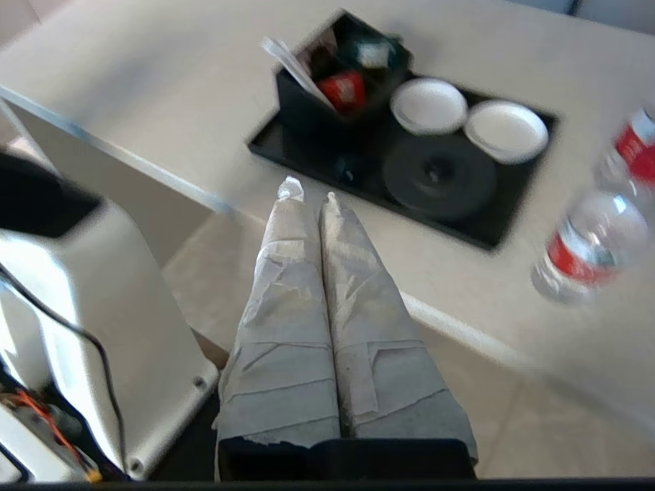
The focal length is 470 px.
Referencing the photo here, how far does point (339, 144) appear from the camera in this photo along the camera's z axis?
635mm

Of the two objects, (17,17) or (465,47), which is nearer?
(465,47)

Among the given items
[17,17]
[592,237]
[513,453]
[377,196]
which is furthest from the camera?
[17,17]

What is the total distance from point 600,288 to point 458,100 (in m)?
0.310

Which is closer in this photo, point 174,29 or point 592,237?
point 592,237

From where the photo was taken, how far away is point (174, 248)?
1.536 m

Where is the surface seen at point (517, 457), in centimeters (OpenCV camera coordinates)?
(48.0, 54.1, 123.8)

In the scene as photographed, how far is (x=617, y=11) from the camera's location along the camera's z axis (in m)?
1.859

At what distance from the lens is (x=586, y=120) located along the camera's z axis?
671 millimetres

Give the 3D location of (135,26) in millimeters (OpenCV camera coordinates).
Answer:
(-362, -414, 833)

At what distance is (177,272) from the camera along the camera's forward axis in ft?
5.122

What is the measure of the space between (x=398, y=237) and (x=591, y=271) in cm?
20.3

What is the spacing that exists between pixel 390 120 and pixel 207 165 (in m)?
0.269

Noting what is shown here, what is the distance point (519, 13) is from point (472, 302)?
56.2cm

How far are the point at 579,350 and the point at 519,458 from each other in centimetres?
88.4

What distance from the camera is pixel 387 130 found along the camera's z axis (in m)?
0.662

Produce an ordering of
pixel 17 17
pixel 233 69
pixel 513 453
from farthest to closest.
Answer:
pixel 17 17
pixel 513 453
pixel 233 69

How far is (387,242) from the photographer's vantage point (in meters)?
0.574

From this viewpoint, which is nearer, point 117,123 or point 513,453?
point 117,123

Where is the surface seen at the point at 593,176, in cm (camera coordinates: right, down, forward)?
(33.2, -8.8, 62.1)

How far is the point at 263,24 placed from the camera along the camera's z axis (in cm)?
82.3

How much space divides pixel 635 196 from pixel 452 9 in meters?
0.578

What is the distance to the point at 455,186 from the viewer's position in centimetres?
59.0
